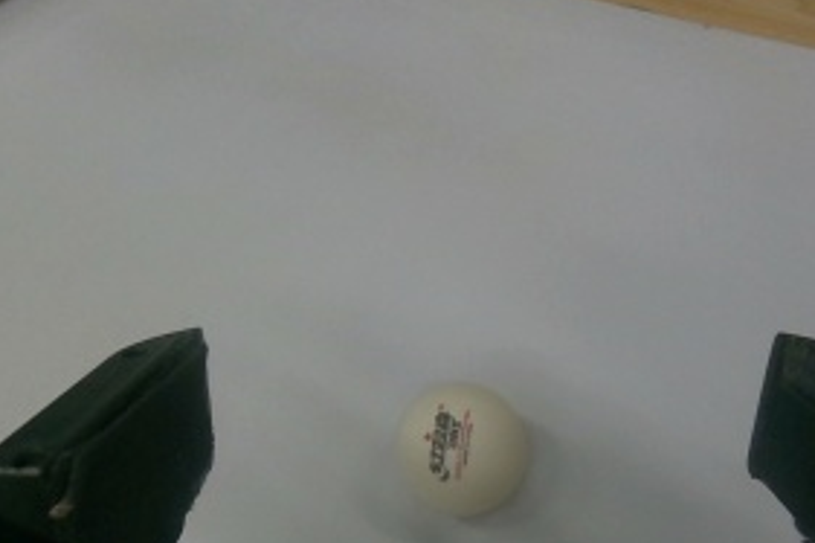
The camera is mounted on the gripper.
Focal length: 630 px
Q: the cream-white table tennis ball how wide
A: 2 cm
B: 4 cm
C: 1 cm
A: B
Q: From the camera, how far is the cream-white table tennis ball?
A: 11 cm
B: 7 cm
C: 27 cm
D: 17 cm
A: D
